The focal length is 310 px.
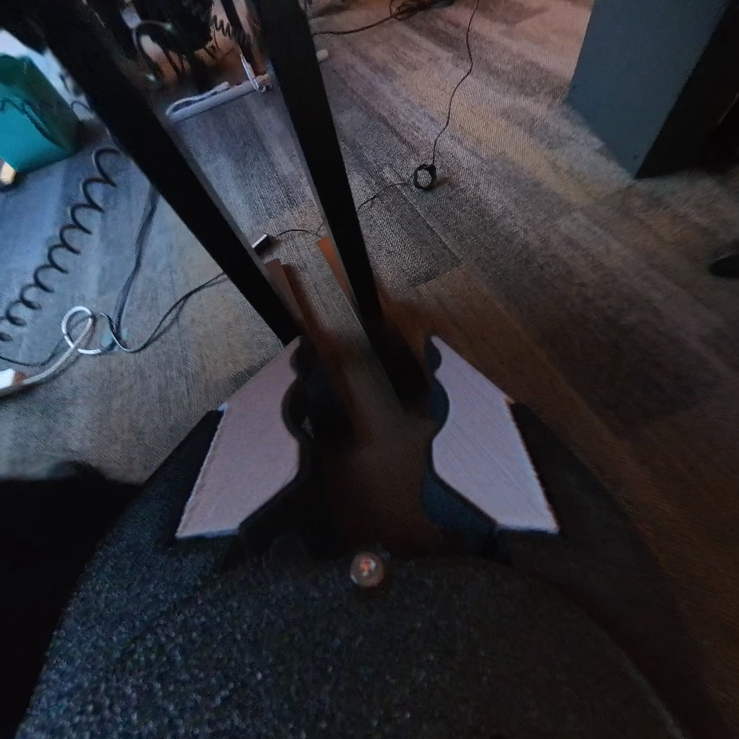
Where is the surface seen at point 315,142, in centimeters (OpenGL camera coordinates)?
(-4.5, 19.0, -26.0)

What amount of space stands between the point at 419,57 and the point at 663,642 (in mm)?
1360

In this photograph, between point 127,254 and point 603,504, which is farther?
point 127,254

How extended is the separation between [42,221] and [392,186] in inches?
41.64

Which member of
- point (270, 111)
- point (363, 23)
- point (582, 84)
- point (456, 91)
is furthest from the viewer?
point (363, 23)

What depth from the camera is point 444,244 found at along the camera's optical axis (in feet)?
2.13

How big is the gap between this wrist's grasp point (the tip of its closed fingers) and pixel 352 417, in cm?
32.4

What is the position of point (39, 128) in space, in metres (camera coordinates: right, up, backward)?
(-1.301, 0.948, -1.221)

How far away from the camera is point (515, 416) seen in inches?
3.52

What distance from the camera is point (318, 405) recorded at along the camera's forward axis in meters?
0.44

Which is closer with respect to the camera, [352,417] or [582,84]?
[352,417]

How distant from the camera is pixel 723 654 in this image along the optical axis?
0.32 m

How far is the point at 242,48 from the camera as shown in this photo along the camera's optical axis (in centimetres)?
104.4

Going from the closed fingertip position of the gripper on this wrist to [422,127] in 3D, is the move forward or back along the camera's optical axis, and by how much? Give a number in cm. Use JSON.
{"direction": "forward", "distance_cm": 64.1}

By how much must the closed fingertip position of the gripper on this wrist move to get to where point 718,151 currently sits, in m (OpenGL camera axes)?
(0.639, 0.386, -0.416)

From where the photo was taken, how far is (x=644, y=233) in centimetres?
66.9

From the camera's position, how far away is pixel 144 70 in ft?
3.49

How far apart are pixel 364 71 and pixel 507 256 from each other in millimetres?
819

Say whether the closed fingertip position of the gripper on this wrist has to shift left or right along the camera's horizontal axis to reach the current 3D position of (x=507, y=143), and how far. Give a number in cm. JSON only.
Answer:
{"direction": "right", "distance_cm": 32.4}

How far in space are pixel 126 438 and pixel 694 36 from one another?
3.415ft

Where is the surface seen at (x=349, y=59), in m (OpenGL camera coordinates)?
(-0.067, 1.043, -1.042)

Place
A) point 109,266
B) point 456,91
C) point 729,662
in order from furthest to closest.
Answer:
1. point 456,91
2. point 109,266
3. point 729,662

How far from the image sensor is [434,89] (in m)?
0.86

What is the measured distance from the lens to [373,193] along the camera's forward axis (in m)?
0.70

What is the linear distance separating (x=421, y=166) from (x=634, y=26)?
384 mm

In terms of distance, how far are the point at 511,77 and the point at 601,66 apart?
326mm

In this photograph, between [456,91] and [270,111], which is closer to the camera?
[456,91]
